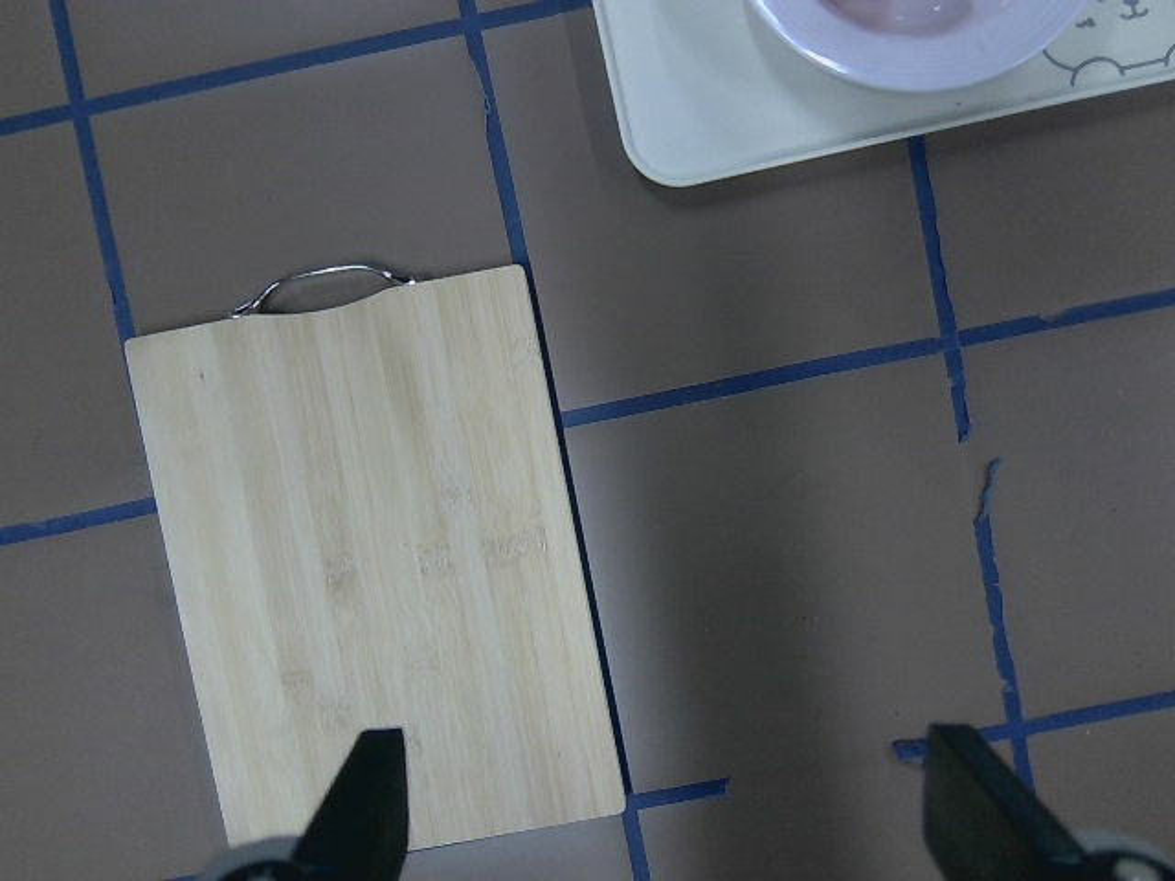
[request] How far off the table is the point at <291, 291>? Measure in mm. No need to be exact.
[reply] approximately 0 mm
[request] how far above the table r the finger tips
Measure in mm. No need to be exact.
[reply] approximately 350 mm
